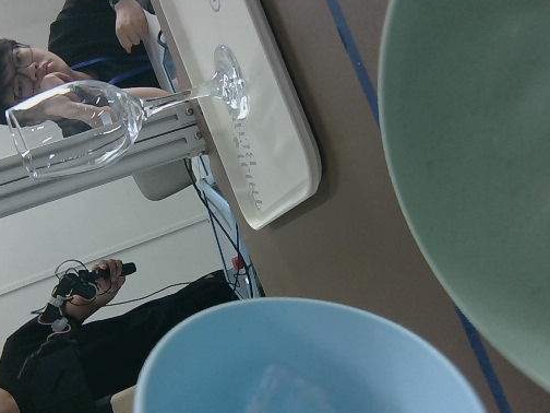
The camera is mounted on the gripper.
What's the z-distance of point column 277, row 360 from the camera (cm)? It's 17.8 cm away.
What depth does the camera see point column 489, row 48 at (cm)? Approximately 17.2 cm.
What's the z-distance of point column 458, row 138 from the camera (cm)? Depth: 18.2 cm.
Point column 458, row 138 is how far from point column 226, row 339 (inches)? Straight line: 4.2 in.
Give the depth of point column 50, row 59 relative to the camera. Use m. Somewhere near 1.211 m.
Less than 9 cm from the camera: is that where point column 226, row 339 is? no
